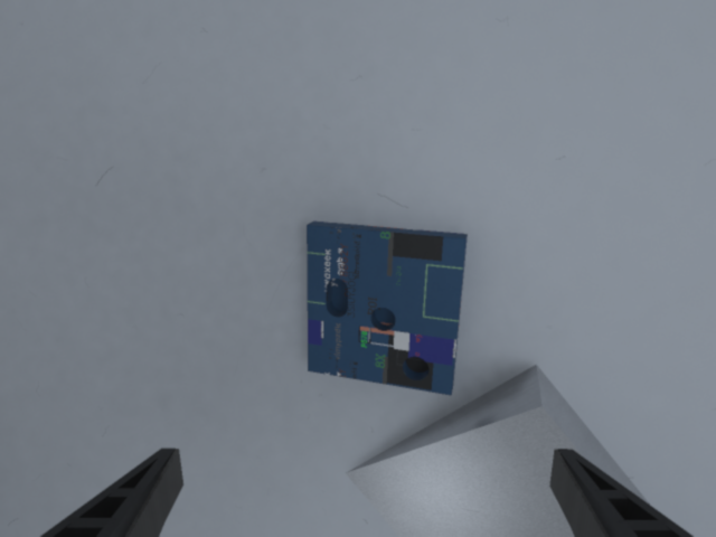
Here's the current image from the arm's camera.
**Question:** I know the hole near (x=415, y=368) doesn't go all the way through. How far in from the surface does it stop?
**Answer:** roughly 0.8 centimeters

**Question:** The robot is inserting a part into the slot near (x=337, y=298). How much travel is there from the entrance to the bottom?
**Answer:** roughly 0.8 centimeters

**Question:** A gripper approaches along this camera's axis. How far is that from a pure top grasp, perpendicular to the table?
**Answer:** roughly 23°

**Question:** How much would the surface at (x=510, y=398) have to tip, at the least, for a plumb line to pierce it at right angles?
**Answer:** roughly 90°

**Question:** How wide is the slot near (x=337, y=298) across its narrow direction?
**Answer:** roughly 1.1 centimeters

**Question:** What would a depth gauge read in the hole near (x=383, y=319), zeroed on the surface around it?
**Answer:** roughly 0.8 centimeters

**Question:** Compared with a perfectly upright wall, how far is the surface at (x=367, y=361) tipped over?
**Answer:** roughly 90°

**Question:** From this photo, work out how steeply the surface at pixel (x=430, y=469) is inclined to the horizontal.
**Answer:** roughly 16°

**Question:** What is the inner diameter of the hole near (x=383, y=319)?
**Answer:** roughly 1.2 centimeters

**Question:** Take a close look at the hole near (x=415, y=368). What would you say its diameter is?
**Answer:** roughly 1.3 centimeters

